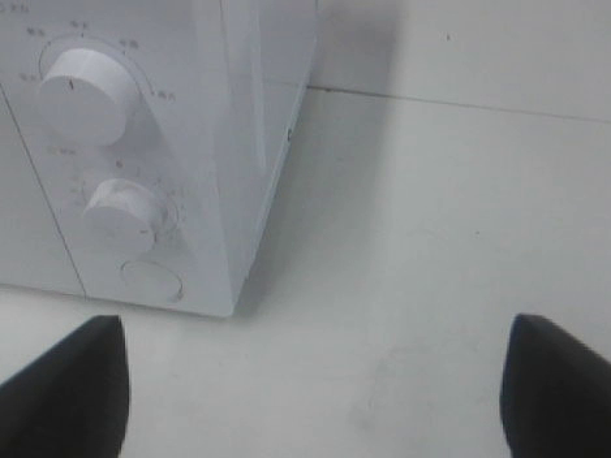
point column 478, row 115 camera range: 54.9 cm
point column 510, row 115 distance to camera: 55.0 cm
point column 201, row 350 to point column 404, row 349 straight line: 12.4 cm
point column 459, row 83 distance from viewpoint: 57.9 cm
